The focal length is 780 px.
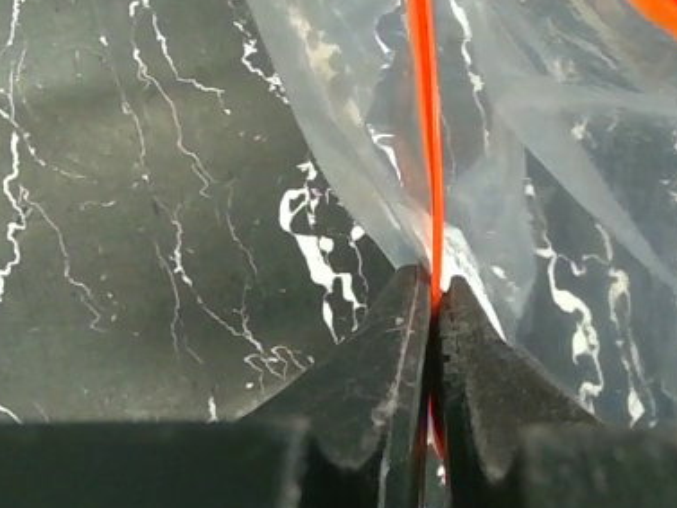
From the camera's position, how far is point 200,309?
1.133ft

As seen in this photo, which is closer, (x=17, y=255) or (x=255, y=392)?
(x=17, y=255)

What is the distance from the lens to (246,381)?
0.35m

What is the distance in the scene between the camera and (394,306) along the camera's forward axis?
12.5 centimetres

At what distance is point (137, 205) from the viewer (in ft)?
1.10

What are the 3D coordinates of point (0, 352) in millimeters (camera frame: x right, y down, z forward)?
(-124, 36, 310)

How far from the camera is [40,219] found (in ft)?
1.04

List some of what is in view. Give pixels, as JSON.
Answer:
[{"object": "red-orange zipper", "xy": [415, 24]}]

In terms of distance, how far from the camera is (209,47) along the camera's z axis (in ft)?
1.15

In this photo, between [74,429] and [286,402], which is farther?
[286,402]

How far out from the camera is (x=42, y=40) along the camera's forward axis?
0.32 meters

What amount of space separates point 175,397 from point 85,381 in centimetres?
3.6

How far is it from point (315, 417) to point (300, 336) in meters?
0.28

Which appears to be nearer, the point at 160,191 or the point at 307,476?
the point at 307,476

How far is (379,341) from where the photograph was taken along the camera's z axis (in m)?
0.11

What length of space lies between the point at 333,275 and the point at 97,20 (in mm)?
152

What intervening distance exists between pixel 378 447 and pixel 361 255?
310 mm

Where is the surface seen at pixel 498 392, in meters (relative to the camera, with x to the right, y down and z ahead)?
(0.018, 0.016, 0.088)
